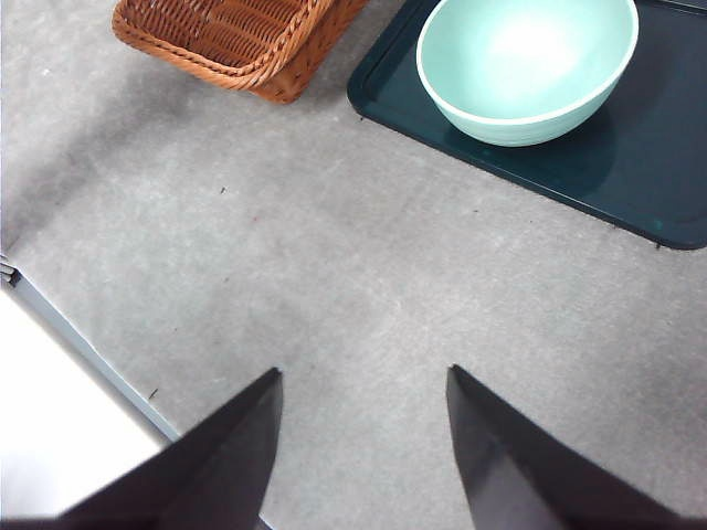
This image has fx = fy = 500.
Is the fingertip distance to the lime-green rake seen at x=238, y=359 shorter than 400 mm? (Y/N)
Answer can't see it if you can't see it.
can't see it

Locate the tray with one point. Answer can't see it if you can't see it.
x=653, y=167

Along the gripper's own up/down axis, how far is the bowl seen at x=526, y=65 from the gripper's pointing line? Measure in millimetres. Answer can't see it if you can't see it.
up 75 mm

